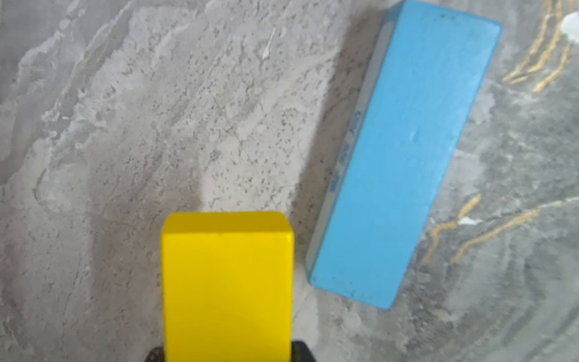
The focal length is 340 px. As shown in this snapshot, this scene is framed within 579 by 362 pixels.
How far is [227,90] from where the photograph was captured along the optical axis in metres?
0.116

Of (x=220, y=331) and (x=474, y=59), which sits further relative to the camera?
(x=474, y=59)

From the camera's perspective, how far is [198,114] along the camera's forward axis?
117mm

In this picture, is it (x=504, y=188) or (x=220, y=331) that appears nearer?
(x=220, y=331)

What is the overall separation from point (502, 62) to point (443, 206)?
0.047 metres

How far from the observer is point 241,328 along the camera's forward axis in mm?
77

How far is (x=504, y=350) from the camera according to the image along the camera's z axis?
145 millimetres

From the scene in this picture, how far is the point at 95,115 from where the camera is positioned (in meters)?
0.113

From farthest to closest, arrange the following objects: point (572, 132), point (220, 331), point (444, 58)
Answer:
point (572, 132), point (444, 58), point (220, 331)

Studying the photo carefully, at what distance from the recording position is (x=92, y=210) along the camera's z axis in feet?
0.399

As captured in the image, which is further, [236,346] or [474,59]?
[474,59]

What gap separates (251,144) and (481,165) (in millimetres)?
77

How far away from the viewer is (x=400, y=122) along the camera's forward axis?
0.358 ft

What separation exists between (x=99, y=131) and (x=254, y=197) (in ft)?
0.200

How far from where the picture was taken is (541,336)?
0.145 metres

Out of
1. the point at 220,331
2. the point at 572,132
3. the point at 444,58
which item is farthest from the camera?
the point at 572,132

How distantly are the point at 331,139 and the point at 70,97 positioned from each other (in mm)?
94

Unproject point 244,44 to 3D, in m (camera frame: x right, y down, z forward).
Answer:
(-0.016, -0.043, 0.113)

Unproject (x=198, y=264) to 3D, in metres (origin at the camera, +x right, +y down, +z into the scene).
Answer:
(-0.020, 0.017, 0.073)

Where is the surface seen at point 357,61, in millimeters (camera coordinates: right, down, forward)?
(21, -37, 117)

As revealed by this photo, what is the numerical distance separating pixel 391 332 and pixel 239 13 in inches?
4.80

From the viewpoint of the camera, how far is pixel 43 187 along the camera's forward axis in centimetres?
11.8

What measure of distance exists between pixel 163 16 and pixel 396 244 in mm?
103
